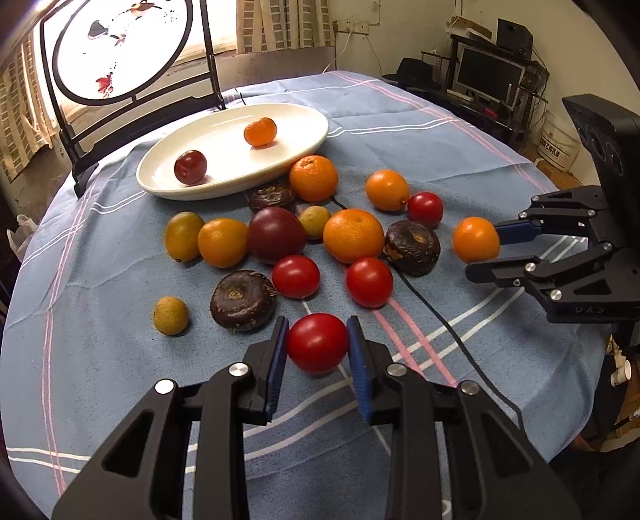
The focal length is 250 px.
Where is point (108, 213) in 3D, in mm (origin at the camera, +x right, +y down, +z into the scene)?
(-279, -67, 237)

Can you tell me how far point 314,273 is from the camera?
153 mm

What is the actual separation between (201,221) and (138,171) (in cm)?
16.0

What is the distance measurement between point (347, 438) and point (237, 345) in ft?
0.280

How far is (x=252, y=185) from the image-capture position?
0.215m

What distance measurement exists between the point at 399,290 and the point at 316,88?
0.590 m

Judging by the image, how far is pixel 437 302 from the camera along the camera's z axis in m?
0.154

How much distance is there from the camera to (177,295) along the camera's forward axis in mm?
164

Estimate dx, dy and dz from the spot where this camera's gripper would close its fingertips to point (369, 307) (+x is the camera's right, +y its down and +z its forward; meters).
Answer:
(0.034, -0.006, 0.024)

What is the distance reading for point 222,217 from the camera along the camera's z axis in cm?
21.9

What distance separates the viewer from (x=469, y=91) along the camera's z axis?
1006 millimetres

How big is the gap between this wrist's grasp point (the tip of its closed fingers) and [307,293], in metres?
0.028

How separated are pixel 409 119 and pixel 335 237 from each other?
0.360 meters

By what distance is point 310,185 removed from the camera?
20.6 cm

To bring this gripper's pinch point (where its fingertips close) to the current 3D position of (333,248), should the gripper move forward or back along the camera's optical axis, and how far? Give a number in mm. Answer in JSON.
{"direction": "forward", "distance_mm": 31}

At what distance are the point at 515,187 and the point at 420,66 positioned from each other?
113.2 cm

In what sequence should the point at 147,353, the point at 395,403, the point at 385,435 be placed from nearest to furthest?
the point at 395,403 < the point at 385,435 < the point at 147,353

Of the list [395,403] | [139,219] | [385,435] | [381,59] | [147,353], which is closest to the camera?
[395,403]

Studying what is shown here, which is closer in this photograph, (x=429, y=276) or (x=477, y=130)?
(x=429, y=276)

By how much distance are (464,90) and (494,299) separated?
1599 millimetres

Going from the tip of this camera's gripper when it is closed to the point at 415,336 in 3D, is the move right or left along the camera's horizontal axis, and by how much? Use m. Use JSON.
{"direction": "right", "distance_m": 0.061}

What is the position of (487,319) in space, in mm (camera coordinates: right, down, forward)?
(121, 40, 139)

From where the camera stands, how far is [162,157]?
0.279m

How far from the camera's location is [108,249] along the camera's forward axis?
0.195 metres

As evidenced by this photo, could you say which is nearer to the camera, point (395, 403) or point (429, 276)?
point (395, 403)

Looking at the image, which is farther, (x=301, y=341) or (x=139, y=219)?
(x=139, y=219)

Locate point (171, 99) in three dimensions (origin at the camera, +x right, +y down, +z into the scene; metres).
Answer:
(-0.635, -0.715, 0.755)
